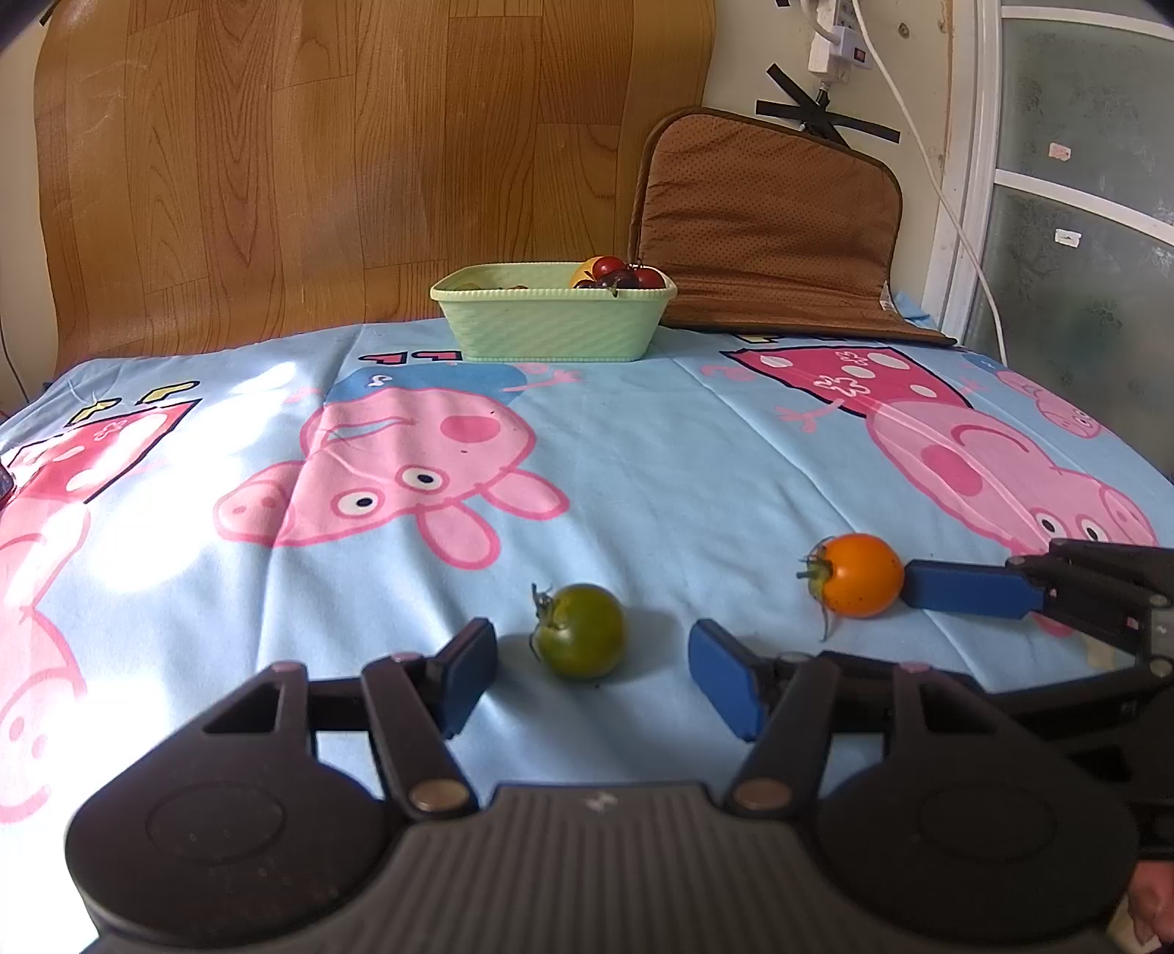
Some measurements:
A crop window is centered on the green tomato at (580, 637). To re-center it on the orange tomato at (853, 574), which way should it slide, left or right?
right
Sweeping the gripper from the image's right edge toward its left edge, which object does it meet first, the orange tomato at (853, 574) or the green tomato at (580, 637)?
the orange tomato
